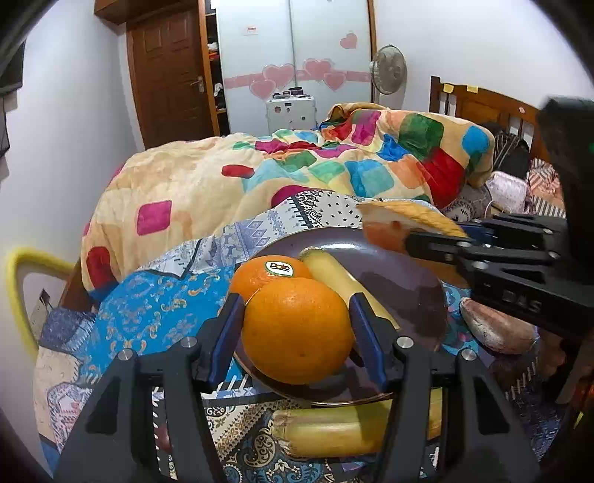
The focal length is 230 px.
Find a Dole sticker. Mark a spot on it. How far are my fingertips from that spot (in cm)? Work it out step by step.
Where the fingertips would meet: pixel (297, 299), depth ≈ 13.1 cm
Dole sticker: pixel (280, 269), depth ≈ 16.1 cm
Forward = object depth - fingertip depth = 16.1 - 13.1 = 3.0 cm
Right of the fingertips ≈ -1.2 cm
Down from the fingertips ≈ -1.4 cm
Total distance = sqrt(forward^2 + right^2 + down^2) = sqrt(3.0^2 + (-1.2)^2 + (-1.4)^2) = 3.5 cm
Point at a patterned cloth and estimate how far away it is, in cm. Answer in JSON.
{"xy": [149, 308], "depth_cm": 20.2}
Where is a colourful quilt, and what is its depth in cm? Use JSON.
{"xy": [334, 171], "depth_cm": 51.1}
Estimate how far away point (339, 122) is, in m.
0.98
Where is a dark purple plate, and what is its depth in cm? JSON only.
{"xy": [408, 286], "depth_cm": 19.5}
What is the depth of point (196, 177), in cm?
50.9
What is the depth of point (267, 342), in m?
0.10
